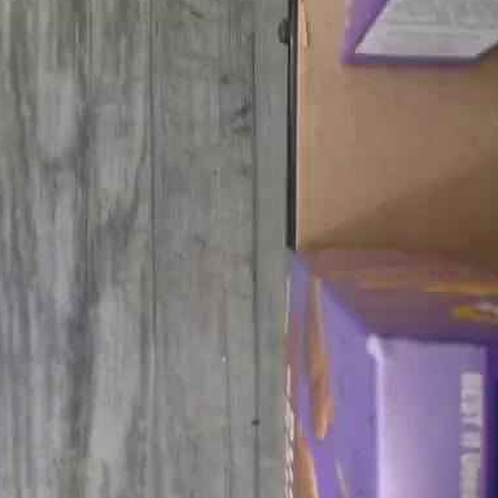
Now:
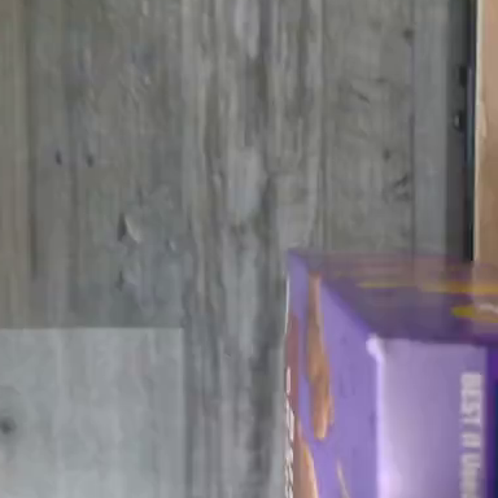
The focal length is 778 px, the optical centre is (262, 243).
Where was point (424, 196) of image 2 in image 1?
[267, 129]
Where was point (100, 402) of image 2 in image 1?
out of view
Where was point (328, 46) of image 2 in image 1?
out of view
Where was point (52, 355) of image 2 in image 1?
out of view
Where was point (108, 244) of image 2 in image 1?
out of view
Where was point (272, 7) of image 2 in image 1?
out of view
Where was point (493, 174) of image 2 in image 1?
[316, 91]
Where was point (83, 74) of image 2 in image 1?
out of view
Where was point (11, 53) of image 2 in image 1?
out of view
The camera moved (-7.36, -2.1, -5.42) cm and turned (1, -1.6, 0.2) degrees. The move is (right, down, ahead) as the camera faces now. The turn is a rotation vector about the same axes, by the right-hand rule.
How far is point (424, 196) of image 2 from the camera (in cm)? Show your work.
In image 1: (267, 129)
Lens distortion: small
With the camera's turn undone = (267, 129) rotated by (-1, 1.6, -0.2) degrees = (288, 143)
Parallax in x = 288 - 424 = -136 px
Pixels from centre = 288 - 262 = 26 px
Depth = (focal length × move right - pixels from centre × move ahead) / parallax = (778 × (-7.36) - 26 × (-5.42)) / (-136) = (-5726.08 - (-140.92)) / (-136) = -5585.16 / (-136) = 41.1 cm
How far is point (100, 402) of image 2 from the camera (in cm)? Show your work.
In image 1: out of view, so can't triangulate
Estimated depth ≈ 41.8 cm
